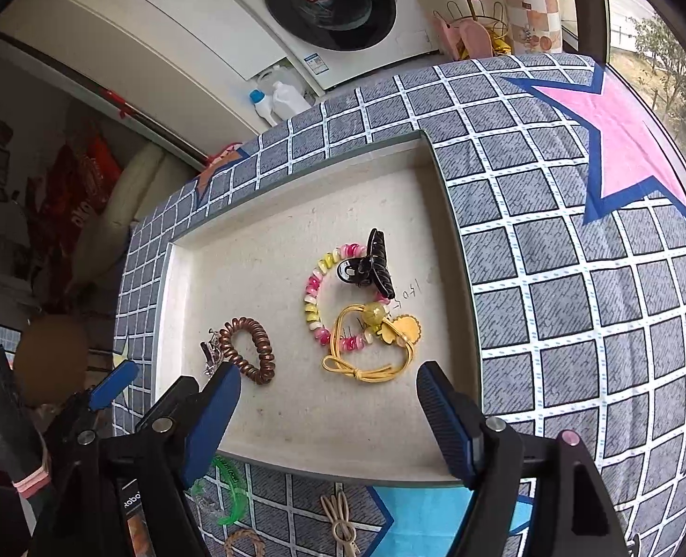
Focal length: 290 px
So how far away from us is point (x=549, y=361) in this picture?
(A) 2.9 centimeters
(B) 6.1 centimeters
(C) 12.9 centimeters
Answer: C
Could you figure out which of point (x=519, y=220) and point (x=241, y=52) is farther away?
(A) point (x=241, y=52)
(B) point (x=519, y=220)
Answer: A
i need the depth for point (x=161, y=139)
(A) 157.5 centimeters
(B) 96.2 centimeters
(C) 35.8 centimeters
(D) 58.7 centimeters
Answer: B
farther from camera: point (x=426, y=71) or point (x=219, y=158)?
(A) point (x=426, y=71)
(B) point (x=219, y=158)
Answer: B
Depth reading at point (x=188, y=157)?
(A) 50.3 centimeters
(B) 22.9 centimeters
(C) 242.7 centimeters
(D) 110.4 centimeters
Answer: D
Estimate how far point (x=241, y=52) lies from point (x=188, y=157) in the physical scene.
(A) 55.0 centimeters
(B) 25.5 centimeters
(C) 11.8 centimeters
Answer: A
